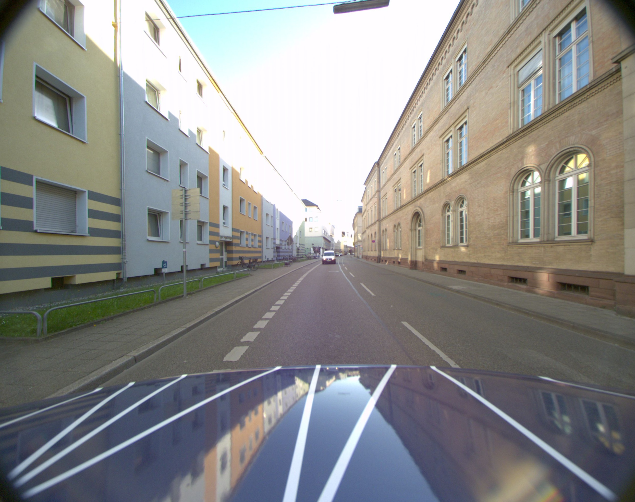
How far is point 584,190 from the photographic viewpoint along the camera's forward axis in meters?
6.47

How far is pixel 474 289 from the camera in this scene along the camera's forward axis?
9431mm

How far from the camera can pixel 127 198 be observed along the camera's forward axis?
8123 mm

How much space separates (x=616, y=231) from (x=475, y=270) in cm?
543

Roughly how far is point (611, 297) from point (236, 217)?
18.6m

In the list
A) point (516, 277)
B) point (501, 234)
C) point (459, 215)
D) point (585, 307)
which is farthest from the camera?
point (459, 215)

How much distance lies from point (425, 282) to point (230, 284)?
395 inches

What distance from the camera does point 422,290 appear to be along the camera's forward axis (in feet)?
32.9

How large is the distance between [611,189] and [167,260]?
589 inches

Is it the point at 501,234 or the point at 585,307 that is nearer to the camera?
the point at 585,307

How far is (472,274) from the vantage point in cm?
1092

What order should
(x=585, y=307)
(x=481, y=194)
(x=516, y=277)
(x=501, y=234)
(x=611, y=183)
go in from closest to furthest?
(x=611, y=183) < (x=585, y=307) < (x=516, y=277) < (x=501, y=234) < (x=481, y=194)

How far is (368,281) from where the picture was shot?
12.4 metres

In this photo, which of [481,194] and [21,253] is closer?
[21,253]

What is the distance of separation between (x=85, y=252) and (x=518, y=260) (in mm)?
14512

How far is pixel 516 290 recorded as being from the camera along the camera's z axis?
27.1 feet

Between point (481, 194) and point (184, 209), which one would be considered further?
point (481, 194)

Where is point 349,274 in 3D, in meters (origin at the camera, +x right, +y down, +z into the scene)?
(2.16, 1.49, 15.75)

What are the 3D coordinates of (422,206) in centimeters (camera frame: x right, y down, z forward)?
(792, -356, 1699)

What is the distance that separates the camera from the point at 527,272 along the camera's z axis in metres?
7.90

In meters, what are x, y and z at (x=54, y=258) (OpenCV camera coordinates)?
(-6.96, 0.14, 5.87)

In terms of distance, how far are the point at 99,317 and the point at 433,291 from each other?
36.8 ft

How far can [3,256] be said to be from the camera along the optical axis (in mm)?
4911
